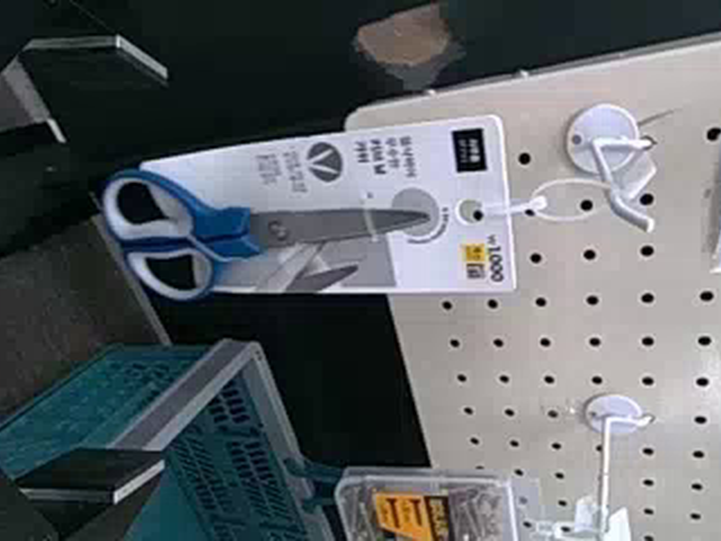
**I'd like the distance from the camera to point (704,460). [centimetres]**
Approximately 28.9 cm.

**I'd like the distance from the camera to point (613,515). [centimetres]**
Approximately 33.5 cm.

**I'd like the distance from the camera to point (215,66). [centimetres]**
Approximately 33.4 cm.

